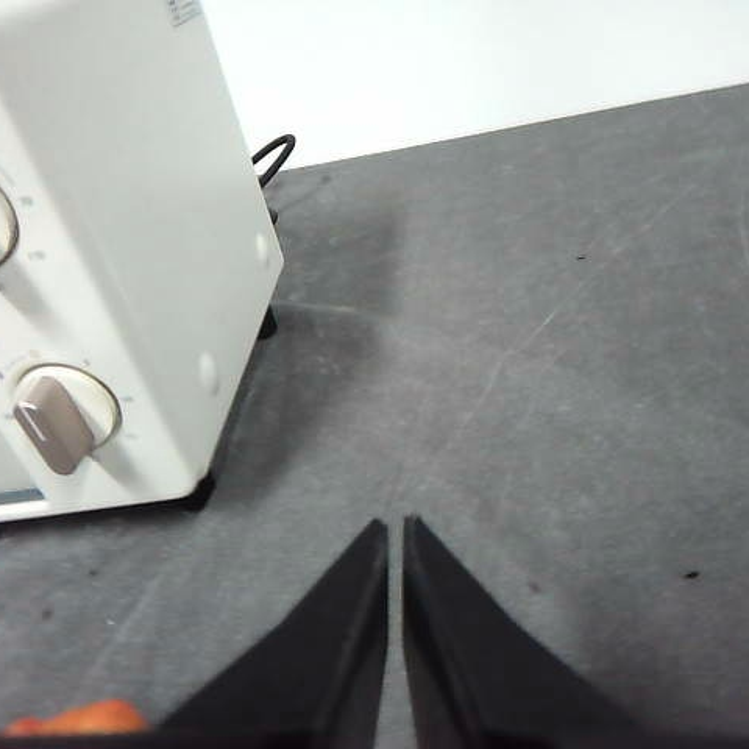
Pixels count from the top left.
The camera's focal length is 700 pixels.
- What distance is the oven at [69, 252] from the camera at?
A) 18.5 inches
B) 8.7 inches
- B
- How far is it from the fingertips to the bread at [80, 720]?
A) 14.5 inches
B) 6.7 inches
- B
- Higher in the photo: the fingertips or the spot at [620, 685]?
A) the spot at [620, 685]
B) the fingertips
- B
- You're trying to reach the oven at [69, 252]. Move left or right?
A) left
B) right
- A
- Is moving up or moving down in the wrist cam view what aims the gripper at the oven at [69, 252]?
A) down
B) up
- B
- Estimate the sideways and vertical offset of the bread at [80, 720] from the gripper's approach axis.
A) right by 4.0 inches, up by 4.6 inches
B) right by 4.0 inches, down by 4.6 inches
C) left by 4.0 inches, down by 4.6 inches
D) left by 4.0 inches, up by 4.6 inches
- C
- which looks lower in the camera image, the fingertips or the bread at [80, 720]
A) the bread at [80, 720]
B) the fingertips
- A
